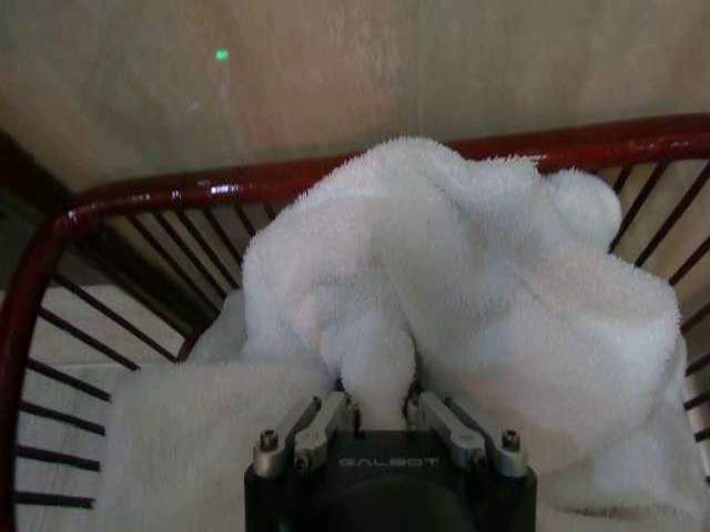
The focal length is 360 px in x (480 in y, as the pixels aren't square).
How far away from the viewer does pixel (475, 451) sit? 0.124 m
